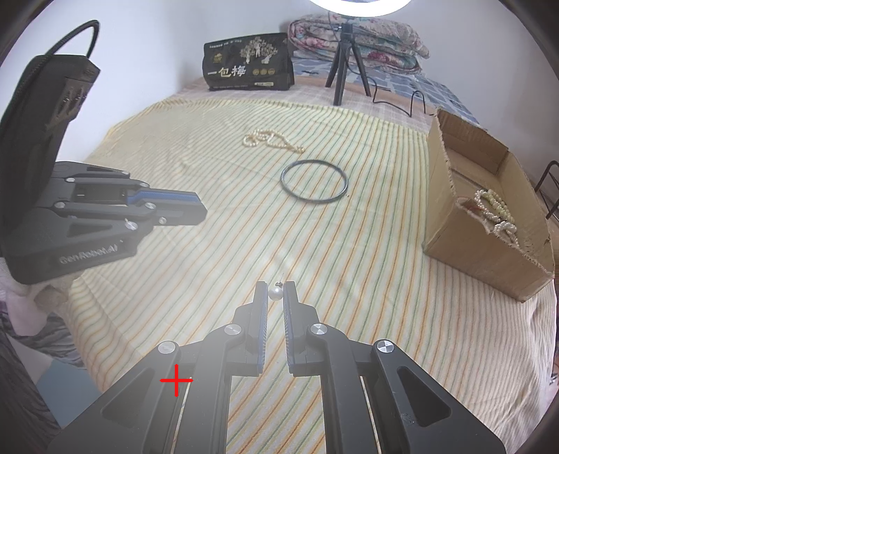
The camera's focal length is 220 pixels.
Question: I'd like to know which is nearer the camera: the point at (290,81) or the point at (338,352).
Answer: point at (338,352)

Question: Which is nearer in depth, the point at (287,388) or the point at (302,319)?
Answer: point at (302,319)

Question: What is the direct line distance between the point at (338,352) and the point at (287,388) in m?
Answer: 0.074

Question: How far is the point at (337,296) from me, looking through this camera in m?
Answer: 0.145

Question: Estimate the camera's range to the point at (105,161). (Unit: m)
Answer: 0.304

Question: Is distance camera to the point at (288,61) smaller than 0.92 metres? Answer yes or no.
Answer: Yes

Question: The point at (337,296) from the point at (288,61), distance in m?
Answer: 0.504

